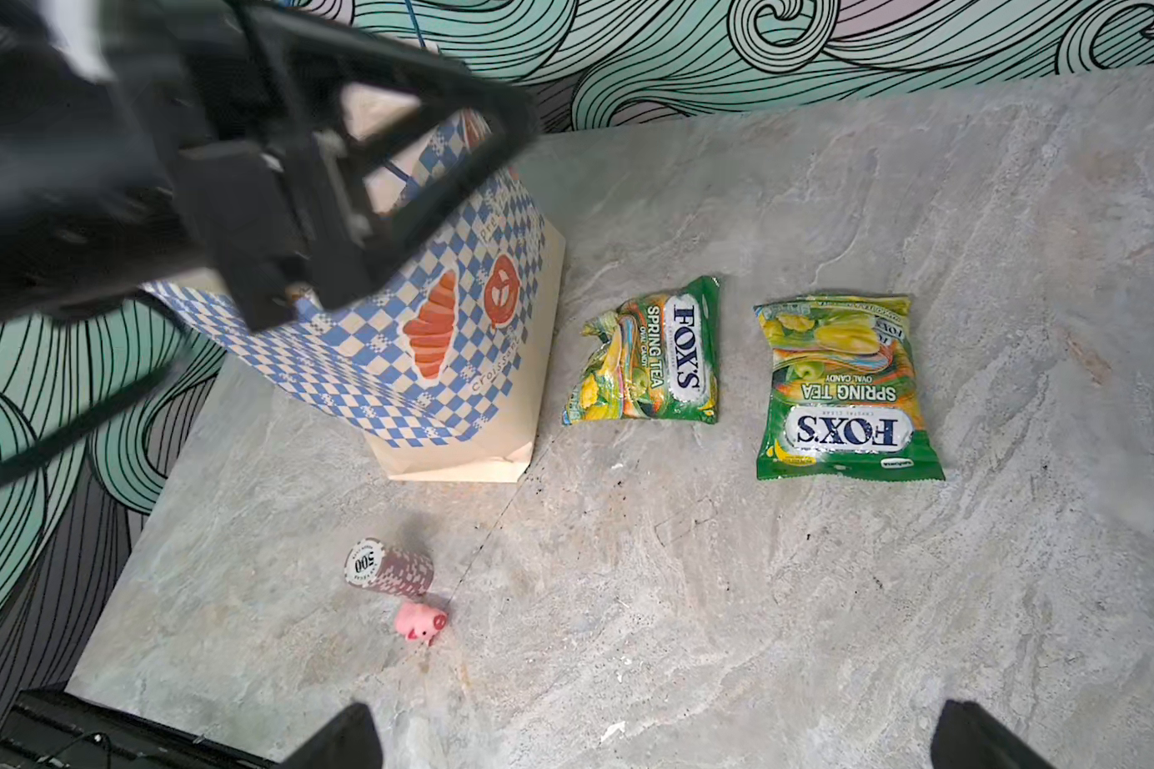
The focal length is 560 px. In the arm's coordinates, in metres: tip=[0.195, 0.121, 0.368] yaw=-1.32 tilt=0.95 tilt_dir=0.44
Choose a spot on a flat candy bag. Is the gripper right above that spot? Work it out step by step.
Flat candy bag: at (845, 392)
Going straight down, the gripper lands at: (779, 713)
Error right in the picture ≈ 0.076 m
Error up in the picture ≈ 0.212 m
Picture right, in the arm's axes = (cos(yaw), sin(yaw)) = (cos(-1.32), sin(-1.32)) = (0.248, -0.969)
Picture up, in the arm's axes = (-sin(yaw), cos(yaw)) = (0.969, 0.248)
Move = error right × picture right + error up × picture up = 0.076 × (0.248, -0.969) + 0.212 × (0.969, 0.248) = (0.224, -0.021) m
Goal = tip + move = (0.195, 0.121) + (0.224, -0.021) = (0.419, 0.100) m
Distance to move = √(0.224² + (-0.021)²) = 0.225 m
Lined up (within 0.02 m)? 0.225 ≥ 0.02, so no
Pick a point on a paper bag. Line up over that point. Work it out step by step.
Paper bag: at (455, 388)
Going straight down, the gripper lands at: (779, 713)
Error right in the picture ≈ -0.211 m
Error up in the picture ≈ 0.208 m
Picture right, in the arm's axes = (cos(yaw), sin(yaw)) = (cos(-1.32), sin(-1.32)) = (0.248, -0.969)
Picture up, in the arm's axes = (-sin(yaw), cos(yaw)) = (0.969, 0.248)
Move = error right × picture right + error up × picture up = -0.211 × (0.248, -0.969) + 0.208 × (0.969, 0.248) = (0.149, 0.256) m
Goal = tip + move = (0.195, 0.121) + (0.149, 0.256) = (0.344, 0.377) m
Distance to move = √(0.149² + 0.256²) = 0.296 m
Already lined up (within 0.02 m)? 0.296 ≥ 0.02, so no
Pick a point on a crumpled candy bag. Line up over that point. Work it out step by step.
Crumpled candy bag: at (649, 354)
Going straight down, the gripper lands at: (779, 713)
Error right in the picture ≈ -0.085 m
Error up in the picture ≈ 0.274 m
Picture right, in the arm's axes = (cos(yaw), sin(yaw)) = (cos(-1.32), sin(-1.32)) = (0.248, -0.969)
Picture up, in the arm's axes = (-sin(yaw), cos(yaw)) = (0.969, 0.248)
Move = error right × picture right + error up × picture up = -0.085 × (0.248, -0.969) + 0.274 × (0.969, 0.248) = (0.244, 0.150) m
Goal = tip + move = (0.195, 0.121) + (0.244, 0.150) = (0.439, 0.271) m
Distance to move = √(0.244² + 0.150²) = 0.286 m
Already lined up (within 0.02 m)? 0.286 ≥ 0.02, so no
